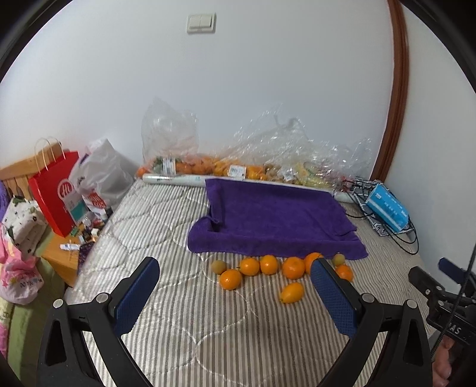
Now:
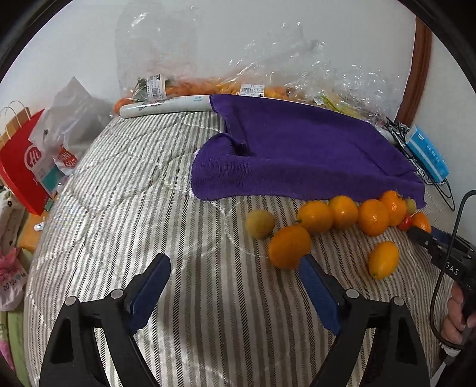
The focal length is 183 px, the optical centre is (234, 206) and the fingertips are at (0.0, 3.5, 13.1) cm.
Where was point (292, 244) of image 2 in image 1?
[230, 277]
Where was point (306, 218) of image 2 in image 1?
[242, 266]
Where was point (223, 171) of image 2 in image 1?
[204, 239]
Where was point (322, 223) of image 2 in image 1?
[253, 269]
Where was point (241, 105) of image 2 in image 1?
[225, 187]
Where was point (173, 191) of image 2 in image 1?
[178, 245]
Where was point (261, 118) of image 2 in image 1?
[238, 197]
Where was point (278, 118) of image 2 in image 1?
[251, 197]
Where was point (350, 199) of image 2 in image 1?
[274, 257]
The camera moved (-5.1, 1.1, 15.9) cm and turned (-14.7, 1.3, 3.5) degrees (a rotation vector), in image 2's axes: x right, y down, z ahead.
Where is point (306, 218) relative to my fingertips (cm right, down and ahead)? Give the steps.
Same point in image 1: (242, 266)
Lens distortion: small
Without the rotation = (242, 266) rotated by (14.7, -1.3, -3.5) degrees = (240, 217)
Shift in x = 240 - 306 = -66 px
Pixels from centre = 240 - 234 = 6 px
Depth = (focal length * move right - pixels from centre * move ahead) / shift = (183 * (-5.1) - 6 * 15.9) / (-66) = (-933.3 - 95.4) / (-66) = -1028.7 / (-66) = 15.6 cm
Right of the camera ≈ 6.5 cm
Down from the camera ≈ 1.1 cm
Offset = (right, down, depth) - fingertips = (6.5, 1.1, 15.6) - (0.0, 3.5, 13.1) = (6.5, -2.4, 2.5) cm
Is that point where the fingertips would close? no
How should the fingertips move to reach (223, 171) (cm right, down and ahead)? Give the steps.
Same point in image 1: (204, 239)
Lens distortion: small
Without the rotation = (204, 239) rotated by (14.7, -1.3, -3.5) degrees = (201, 194)
Shift in y = 194 - 171 = 23 px
Pixels from centre = 194 - 206 = -12 px
Depth = (focal length * move down - pixels from centre * move ahead) / shift = (183 * 1.1 - (-12) * 15.9) / 23 = (201.3 - (-190.8)) / 23 = 392.1 / 23 = 17.0 cm
Right of the camera = (x - centre x) * depth / focal length = (223 - 234) * 17.0 / 183 = -1.0 cm
Down from the camera = (y - centre y) * depth / focal length = (171 - 206) * 17.0 / 183 = -3.3 cm
Offset = (right, down, depth) - fingertips = (-1.0, -3.3, 17.0) - (0.0, 3.5, 13.1) = (-1.0, -6.8, 3.9) cm
Is that point where the fingertips would close? no
